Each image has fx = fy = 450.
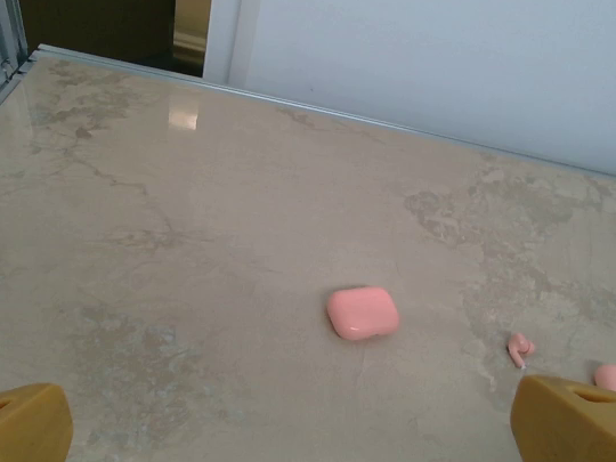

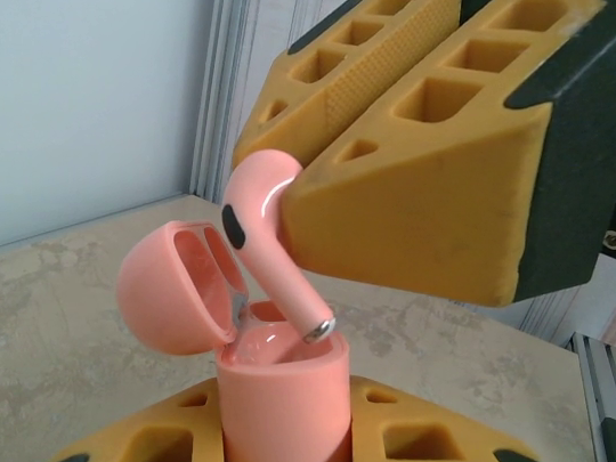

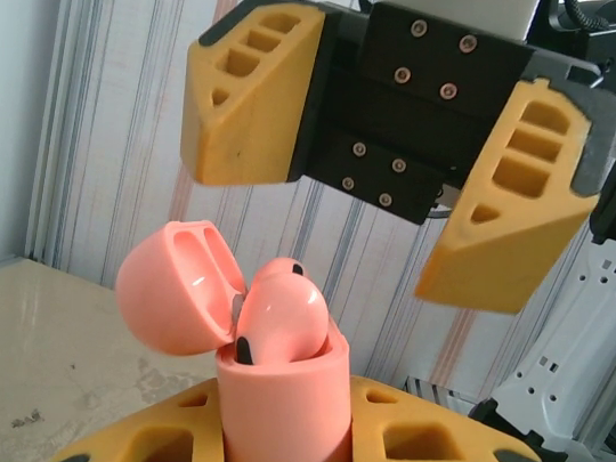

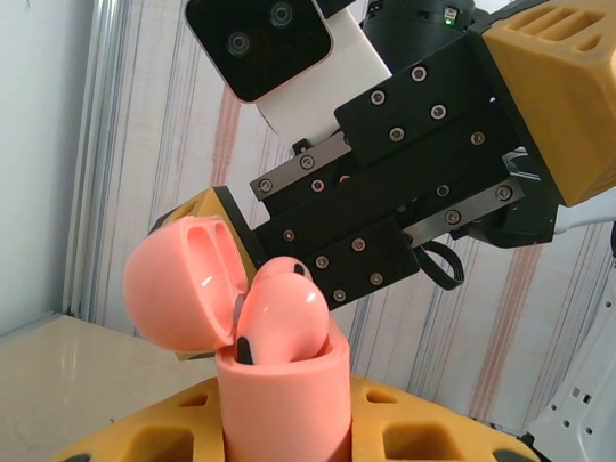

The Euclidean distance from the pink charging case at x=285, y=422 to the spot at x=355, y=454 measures 11mm.
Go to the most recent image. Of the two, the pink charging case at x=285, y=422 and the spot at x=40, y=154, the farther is the spot at x=40, y=154.
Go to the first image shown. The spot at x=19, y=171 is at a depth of 397mm.
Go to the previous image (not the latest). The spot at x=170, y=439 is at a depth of 69mm.
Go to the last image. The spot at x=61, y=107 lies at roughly 796mm from the camera.
